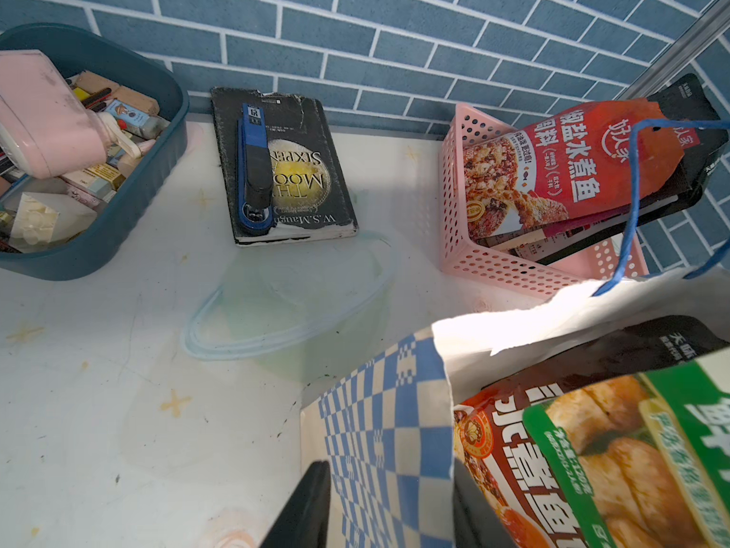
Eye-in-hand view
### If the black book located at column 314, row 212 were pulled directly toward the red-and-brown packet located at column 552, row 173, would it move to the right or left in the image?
right

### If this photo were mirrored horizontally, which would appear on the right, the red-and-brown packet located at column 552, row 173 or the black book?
the black book

